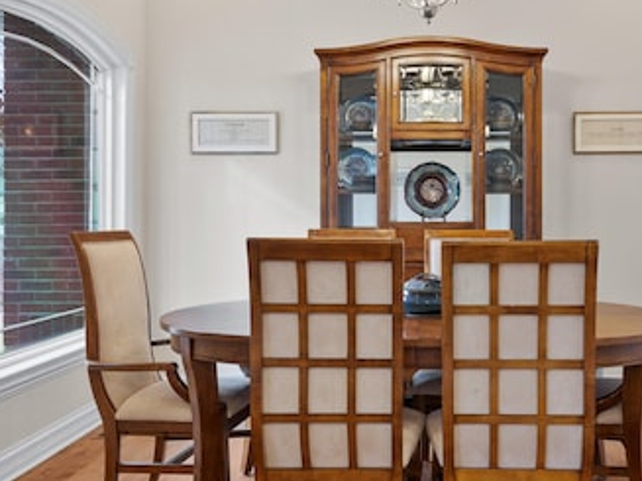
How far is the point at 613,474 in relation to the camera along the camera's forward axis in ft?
7.22

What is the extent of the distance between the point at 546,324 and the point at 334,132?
237 cm

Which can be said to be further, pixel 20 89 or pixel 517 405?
pixel 20 89

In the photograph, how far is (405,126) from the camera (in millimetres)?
3891

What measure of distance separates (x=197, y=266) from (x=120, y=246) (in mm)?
1729

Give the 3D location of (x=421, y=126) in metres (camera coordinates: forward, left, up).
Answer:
(3.88, -0.53, 0.60)

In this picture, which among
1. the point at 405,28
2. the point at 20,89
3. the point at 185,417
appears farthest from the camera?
the point at 405,28

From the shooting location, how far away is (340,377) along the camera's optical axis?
1.88 meters

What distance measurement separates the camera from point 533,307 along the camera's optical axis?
1775 mm

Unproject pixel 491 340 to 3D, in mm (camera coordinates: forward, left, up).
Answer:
(1806, -425, -248)

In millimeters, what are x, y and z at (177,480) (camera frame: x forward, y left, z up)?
(3083, 553, -947)

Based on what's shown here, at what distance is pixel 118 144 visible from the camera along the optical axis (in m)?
4.33

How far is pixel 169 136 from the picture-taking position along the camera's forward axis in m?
4.53

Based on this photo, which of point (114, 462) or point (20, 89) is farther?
point (20, 89)

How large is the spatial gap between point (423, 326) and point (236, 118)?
101 inches

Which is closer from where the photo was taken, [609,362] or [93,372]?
[609,362]

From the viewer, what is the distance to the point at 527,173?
12.6 ft

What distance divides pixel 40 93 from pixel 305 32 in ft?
4.96

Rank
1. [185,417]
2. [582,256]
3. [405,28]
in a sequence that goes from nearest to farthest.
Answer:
[582,256] → [185,417] → [405,28]

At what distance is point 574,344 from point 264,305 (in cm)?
78

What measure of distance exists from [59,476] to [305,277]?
6.17 ft

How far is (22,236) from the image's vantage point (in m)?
3.49

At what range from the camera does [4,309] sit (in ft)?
11.1
